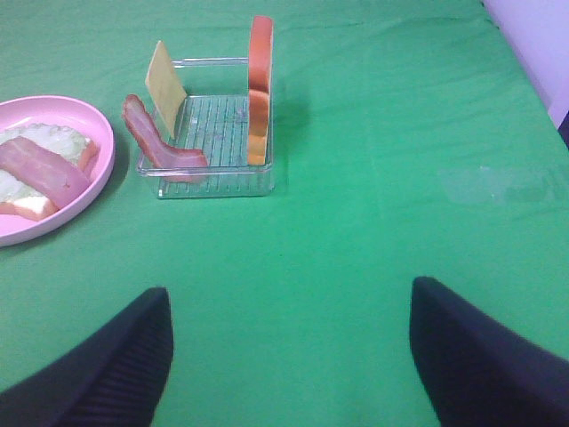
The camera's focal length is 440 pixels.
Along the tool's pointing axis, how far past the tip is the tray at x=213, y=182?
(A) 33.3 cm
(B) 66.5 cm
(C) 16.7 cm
(A)
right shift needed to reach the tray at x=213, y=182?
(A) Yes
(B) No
(B)
